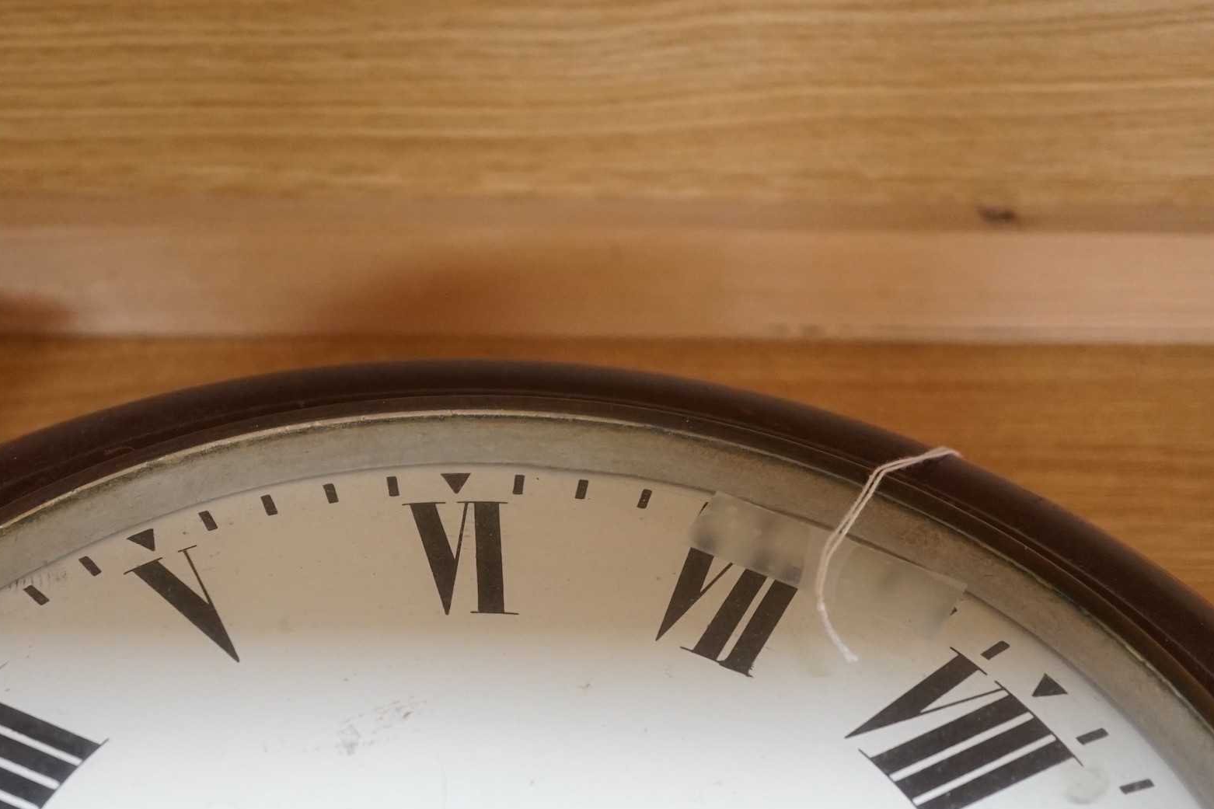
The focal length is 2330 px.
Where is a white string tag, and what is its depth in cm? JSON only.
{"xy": [850, 523], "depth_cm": 47.2}
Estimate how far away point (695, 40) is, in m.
0.61
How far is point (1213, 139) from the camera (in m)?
0.62
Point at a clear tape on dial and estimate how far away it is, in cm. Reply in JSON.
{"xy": [846, 570], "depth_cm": 47.2}
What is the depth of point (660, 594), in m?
0.47
